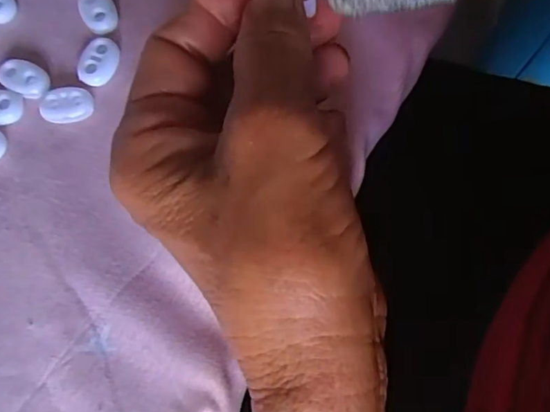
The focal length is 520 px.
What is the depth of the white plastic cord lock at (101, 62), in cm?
23.0
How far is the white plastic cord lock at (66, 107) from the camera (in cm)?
22.6
